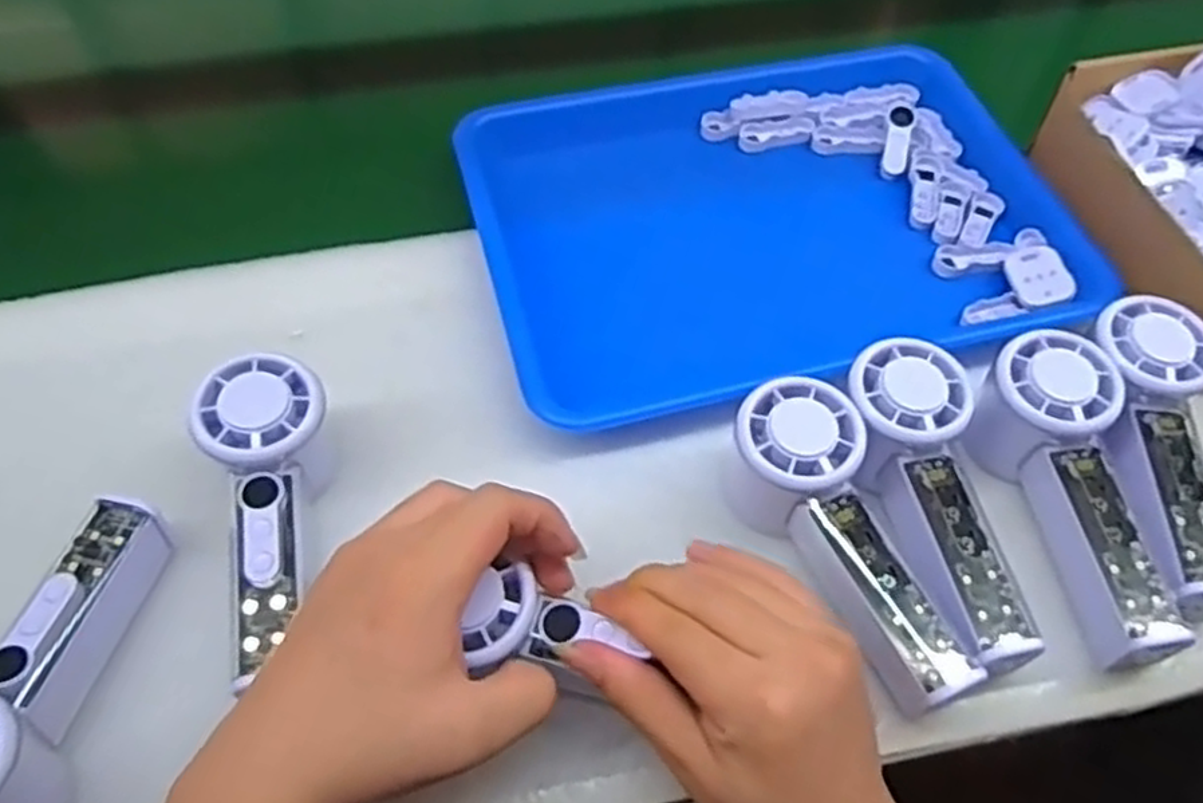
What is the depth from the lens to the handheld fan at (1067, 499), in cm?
42.5
